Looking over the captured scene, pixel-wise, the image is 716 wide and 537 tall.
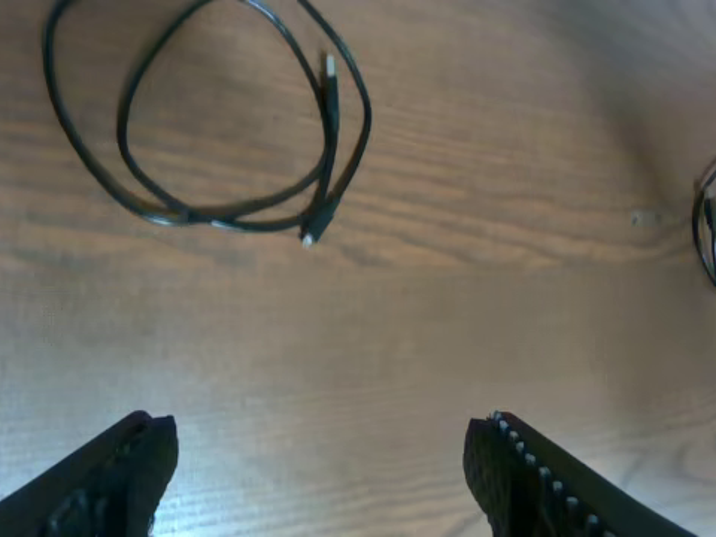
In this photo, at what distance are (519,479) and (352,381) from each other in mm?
232

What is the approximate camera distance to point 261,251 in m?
0.280

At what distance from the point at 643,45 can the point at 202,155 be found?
0.458 metres

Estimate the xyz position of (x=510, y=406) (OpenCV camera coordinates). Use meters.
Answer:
(0.117, 0.107, 0.383)

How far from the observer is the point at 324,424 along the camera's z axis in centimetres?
29.8

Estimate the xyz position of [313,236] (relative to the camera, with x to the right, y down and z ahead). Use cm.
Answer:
(-2.8, -2.0, 29.7)

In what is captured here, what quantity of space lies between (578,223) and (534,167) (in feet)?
0.224

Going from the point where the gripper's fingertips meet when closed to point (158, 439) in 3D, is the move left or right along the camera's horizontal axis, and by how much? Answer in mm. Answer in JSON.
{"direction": "left", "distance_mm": 33}

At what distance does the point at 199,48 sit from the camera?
0.862 ft

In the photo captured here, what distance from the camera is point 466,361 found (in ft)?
1.181

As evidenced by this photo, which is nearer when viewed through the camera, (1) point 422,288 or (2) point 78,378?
(2) point 78,378

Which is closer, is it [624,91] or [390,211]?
[390,211]

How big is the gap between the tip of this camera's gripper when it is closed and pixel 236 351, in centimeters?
18.6

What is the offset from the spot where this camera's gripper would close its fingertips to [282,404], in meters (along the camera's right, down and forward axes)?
(-0.037, 0.047, 0.189)

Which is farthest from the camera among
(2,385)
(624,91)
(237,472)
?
(624,91)

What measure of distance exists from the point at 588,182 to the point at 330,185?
0.260 meters

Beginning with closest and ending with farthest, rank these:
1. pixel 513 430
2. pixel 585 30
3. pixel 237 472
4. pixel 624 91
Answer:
1. pixel 513 430
2. pixel 237 472
3. pixel 585 30
4. pixel 624 91

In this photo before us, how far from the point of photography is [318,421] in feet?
0.973

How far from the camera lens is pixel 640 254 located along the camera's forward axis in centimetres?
47.8

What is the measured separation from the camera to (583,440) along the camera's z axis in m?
0.428

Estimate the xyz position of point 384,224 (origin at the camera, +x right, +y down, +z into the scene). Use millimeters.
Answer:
(17, -29, 325)

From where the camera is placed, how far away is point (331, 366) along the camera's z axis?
30.2 centimetres

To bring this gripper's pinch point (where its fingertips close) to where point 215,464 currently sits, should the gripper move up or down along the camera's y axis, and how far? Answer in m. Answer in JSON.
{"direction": "down", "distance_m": 0.075}

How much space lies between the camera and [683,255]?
51.9 centimetres

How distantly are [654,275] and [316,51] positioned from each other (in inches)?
15.45

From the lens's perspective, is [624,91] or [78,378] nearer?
[78,378]

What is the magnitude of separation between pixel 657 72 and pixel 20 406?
1.962ft
